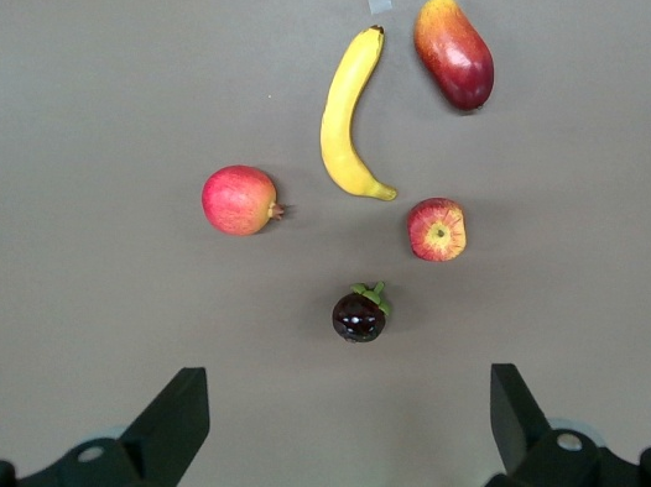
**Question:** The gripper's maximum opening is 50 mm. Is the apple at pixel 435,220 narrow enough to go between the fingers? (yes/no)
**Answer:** no

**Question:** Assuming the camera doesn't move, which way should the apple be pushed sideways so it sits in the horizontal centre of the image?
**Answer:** left

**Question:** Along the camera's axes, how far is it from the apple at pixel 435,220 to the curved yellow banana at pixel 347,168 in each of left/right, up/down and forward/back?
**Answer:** left: 94 mm, then up: 56 mm, then forward: 23 mm

